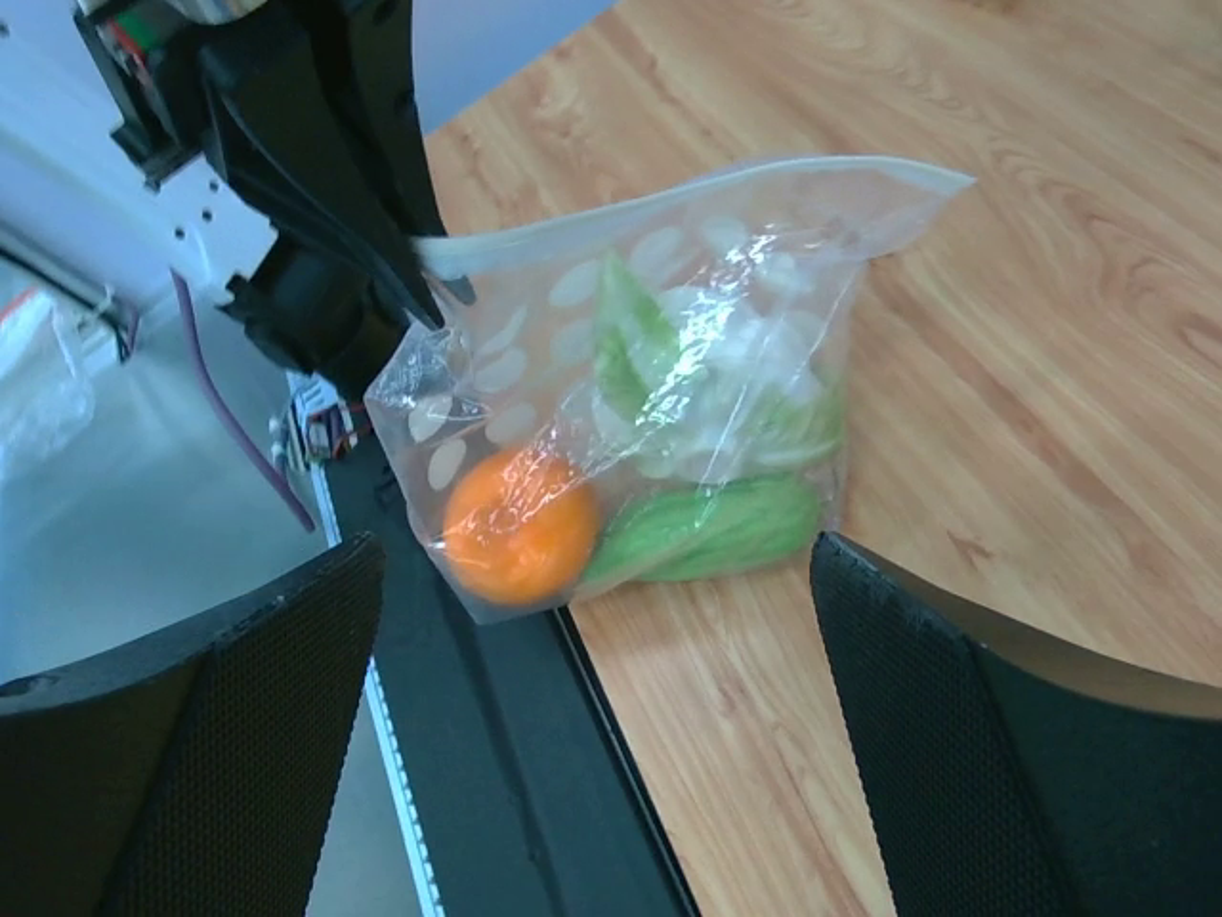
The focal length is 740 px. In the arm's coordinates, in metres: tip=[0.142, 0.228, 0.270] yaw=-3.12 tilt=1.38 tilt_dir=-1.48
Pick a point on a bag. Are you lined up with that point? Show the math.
Bag: pixel (650, 365)
Going straight down, the gripper lands at: (796, 735)
Gap right in the picture: about -0.021 m
Gap up in the picture: about 0.126 m
Picture right, in the arm's axes = (cos(yaw), sin(yaw)) = (cos(-3.12), sin(-3.12)) = (-1.000, -0.022)
Picture up, in the arm's axes = (-sin(yaw), cos(yaw)) = (0.022, -1.000)
Move = gap right * picture right + gap up * picture up = -0.021 * (-1.000, -0.022) + 0.126 * (0.022, -1.000) = (0.024, -0.126) m
Goal = tip + move = (0.142, 0.228) + (0.024, -0.126) = (0.166, 0.102) m
Distance to move = sqrt(0.024^2 + (-0.126)^2) = 0.128 m
Lined up (within 0.02 m)? 0.128 >= 0.02, so no
